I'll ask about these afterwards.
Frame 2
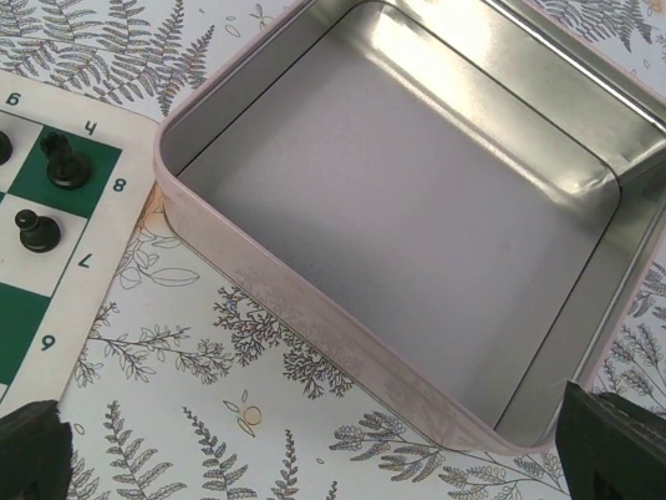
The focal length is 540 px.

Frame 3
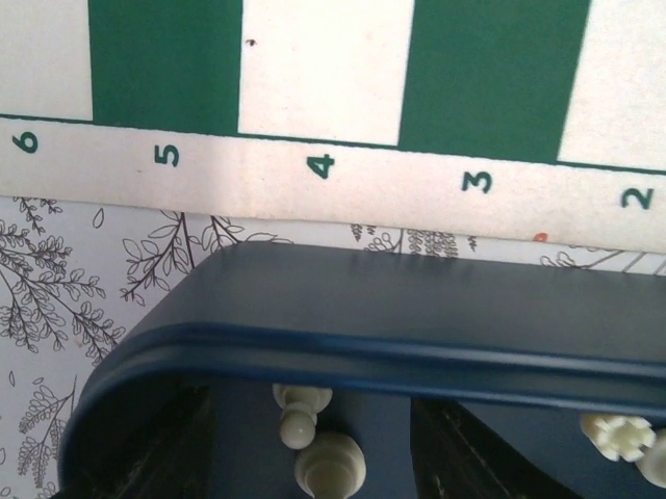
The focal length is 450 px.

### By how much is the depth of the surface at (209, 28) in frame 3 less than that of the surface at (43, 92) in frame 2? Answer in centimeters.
14.4

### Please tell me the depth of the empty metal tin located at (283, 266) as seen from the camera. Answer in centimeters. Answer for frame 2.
18.9

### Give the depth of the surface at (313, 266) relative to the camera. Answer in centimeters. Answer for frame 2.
24.7

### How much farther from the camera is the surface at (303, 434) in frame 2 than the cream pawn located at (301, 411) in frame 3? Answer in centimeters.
11.9

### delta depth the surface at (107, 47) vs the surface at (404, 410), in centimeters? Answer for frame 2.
3.8

